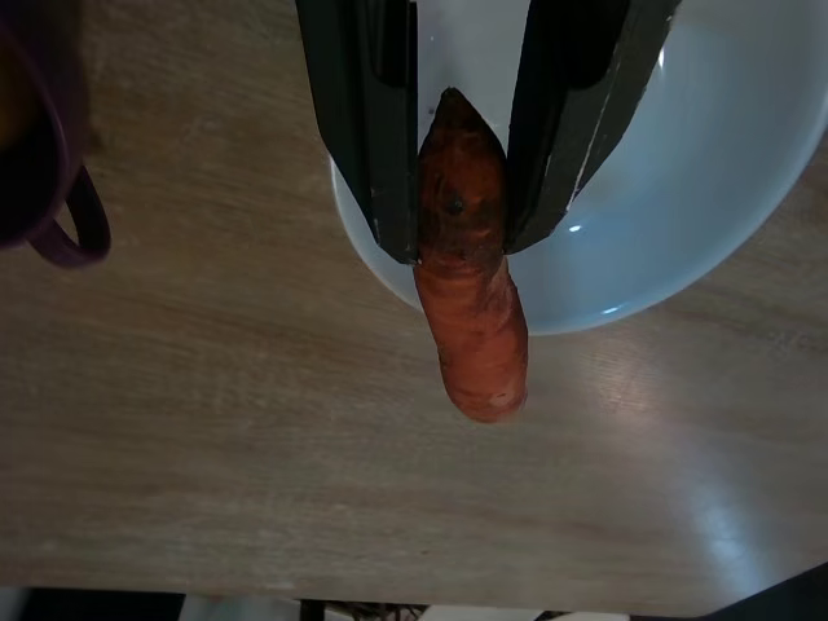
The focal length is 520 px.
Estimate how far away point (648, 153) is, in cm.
20.9
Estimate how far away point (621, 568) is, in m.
0.575
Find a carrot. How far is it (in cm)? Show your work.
Location: (467, 290)
Endpoints: (419, 262), (502, 251)
Apparent span = √((502 − 419)² + (262 − 251)²) = 84 px
Physical span ≈ 1.7 cm
Depth = focal length × physical span / apparent span = 520 × 1.7 / 84 = 10.5 cm
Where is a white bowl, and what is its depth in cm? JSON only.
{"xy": [726, 130], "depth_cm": 18.9}
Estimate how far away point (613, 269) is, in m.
0.218
